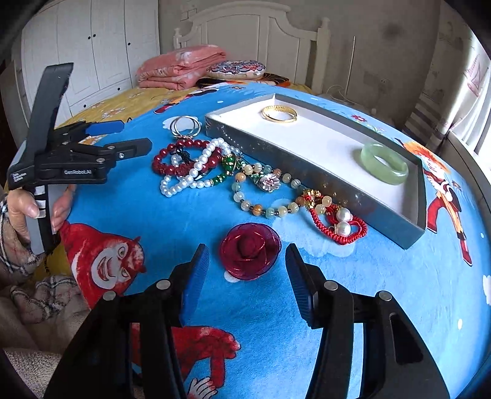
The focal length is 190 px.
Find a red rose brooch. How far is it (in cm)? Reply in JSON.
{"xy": [250, 256], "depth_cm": 11.4}
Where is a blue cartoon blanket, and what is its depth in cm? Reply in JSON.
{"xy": [215, 215], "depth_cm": 16.4}
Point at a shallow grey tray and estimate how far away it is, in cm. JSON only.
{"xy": [322, 178], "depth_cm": 16.5}
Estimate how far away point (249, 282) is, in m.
0.12
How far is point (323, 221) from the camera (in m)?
0.16
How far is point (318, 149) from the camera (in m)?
0.23
